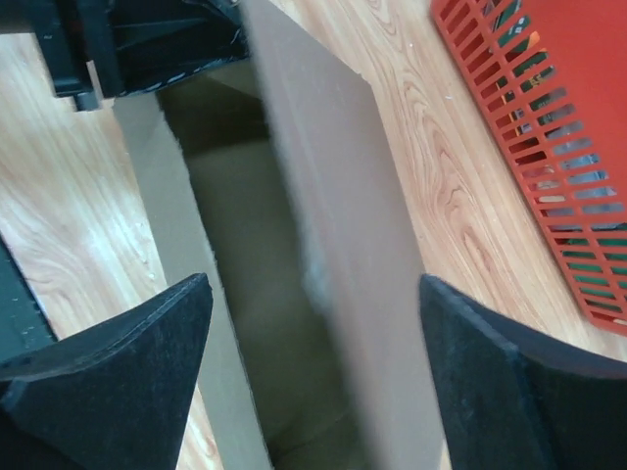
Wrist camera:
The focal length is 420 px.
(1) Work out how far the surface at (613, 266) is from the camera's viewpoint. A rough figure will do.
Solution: 37 centimeters or so.
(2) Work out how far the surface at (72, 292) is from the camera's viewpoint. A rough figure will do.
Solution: 32 centimeters or so.
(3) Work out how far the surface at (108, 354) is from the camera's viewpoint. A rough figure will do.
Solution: 8 centimeters or so.
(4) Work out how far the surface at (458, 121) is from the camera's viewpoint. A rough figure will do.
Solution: 42 centimeters or so.
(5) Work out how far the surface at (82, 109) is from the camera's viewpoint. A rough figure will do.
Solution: 17 centimeters or so.
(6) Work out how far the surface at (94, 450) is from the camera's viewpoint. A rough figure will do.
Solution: 8 centimeters or so.
